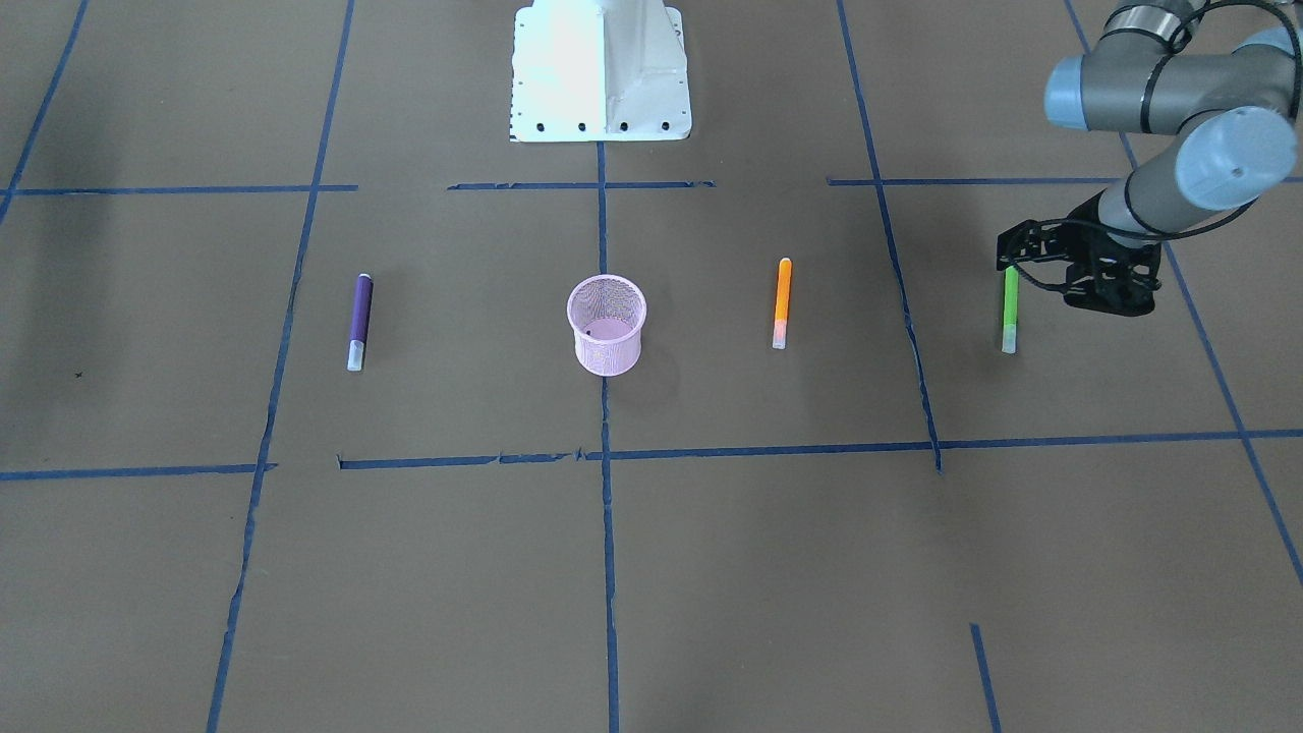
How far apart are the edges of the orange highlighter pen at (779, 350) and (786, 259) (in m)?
0.132
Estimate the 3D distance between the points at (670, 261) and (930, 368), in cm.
36.7
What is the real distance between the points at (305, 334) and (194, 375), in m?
0.133
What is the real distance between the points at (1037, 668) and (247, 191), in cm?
114.4
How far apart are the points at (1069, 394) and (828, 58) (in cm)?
62.9
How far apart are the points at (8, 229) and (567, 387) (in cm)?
77.0
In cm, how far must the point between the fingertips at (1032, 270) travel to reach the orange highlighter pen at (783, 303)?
31.8
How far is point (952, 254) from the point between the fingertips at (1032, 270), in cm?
10.9
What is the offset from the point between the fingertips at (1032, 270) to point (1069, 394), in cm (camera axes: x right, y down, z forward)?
4.3, 15.8, -0.6
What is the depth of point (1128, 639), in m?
0.776
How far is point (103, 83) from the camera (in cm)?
102.9
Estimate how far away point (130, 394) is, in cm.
84.4
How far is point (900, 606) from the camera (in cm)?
77.8
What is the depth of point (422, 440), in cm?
83.7
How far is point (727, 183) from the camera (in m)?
1.008
